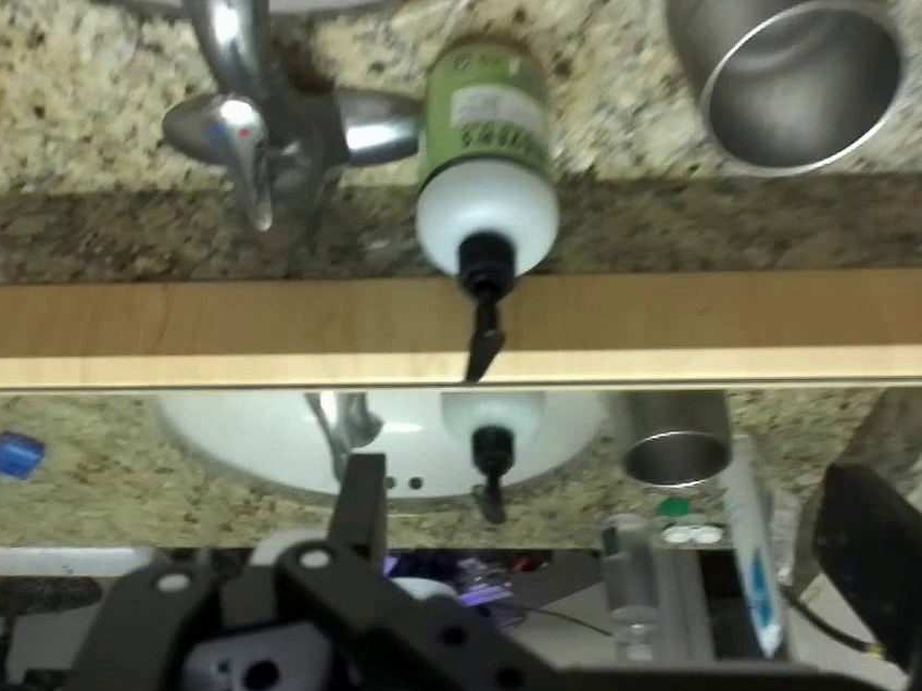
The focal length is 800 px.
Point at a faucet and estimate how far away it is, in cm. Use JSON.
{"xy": [244, 120], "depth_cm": 32.8}
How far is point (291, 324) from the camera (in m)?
0.440
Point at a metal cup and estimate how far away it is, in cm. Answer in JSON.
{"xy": [805, 87], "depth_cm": 40.9}
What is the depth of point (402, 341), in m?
0.427
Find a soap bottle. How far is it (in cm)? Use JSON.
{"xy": [488, 164], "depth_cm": 35.9}
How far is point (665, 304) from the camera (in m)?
0.435
